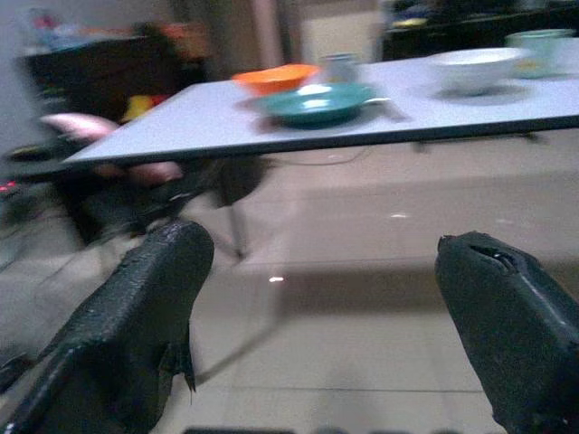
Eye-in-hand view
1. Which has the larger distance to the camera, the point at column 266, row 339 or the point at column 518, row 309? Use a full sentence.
Between the point at column 518, row 309 and the point at column 266, row 339, the one that lies farther from the camera is the point at column 266, row 339.
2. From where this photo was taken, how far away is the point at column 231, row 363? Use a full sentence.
The point at column 231, row 363 sits 102.8 cm from the camera.
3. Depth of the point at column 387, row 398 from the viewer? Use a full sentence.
The distance from the camera to the point at column 387, row 398 is 90.1 cm.
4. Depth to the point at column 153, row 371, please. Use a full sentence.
The point at column 153, row 371 lies at roughly 6.7 cm from the camera.
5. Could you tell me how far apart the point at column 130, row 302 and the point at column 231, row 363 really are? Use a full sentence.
The straight-line distance between the point at column 130, row 302 and the point at column 231, row 363 is 104.6 cm.
